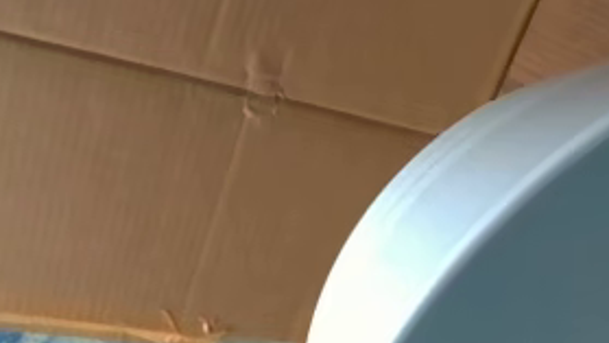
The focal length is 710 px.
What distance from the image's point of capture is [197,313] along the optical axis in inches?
22.57

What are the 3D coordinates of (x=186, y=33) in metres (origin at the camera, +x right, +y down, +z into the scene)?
(-0.078, -0.091, 0.471)

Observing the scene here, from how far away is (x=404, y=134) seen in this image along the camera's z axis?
54.7cm

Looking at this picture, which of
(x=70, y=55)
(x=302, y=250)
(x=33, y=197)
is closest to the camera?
(x=70, y=55)

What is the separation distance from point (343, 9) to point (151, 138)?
0.526 feet

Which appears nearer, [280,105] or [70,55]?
[70,55]

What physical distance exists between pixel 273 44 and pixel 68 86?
13.9cm

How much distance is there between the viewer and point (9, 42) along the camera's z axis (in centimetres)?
44.3

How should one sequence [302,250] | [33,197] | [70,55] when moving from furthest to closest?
[302,250] > [33,197] > [70,55]

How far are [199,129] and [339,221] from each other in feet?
0.458

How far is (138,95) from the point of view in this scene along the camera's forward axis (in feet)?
1.575

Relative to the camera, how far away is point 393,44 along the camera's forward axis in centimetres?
51.3

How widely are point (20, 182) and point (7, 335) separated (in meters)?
0.141

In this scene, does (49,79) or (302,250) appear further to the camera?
(302,250)

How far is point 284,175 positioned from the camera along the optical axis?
537 millimetres

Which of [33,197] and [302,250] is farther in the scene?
[302,250]

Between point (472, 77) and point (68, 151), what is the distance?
30.0cm

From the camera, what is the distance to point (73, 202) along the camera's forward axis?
1.645 ft

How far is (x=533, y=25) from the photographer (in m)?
0.522

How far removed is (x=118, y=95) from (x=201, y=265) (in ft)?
0.502

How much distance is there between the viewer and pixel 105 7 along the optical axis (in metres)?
0.450

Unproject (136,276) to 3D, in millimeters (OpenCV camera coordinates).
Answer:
(-129, 80, 542)

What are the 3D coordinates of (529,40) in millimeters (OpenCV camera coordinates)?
(165, -96, 524)
